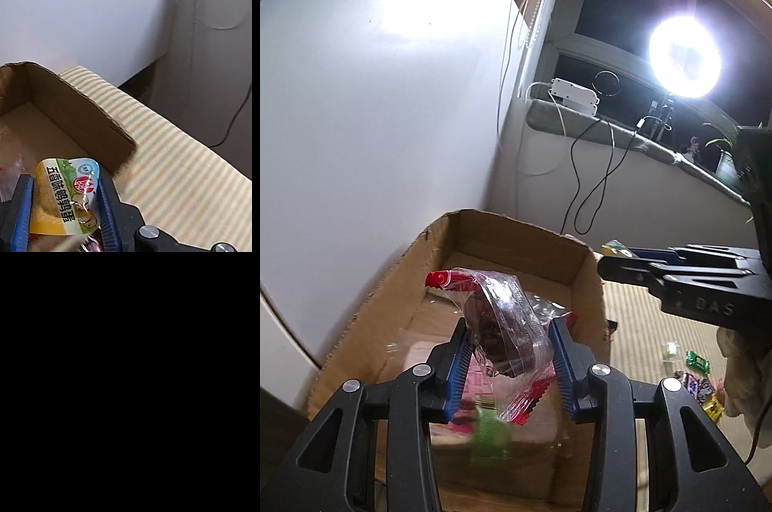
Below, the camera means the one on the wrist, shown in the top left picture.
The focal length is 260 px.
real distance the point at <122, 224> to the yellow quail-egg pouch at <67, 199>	3cm
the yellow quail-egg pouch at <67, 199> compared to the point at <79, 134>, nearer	the yellow quail-egg pouch at <67, 199>
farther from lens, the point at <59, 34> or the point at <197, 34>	the point at <197, 34>
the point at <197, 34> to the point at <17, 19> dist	41cm
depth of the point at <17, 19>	26cm
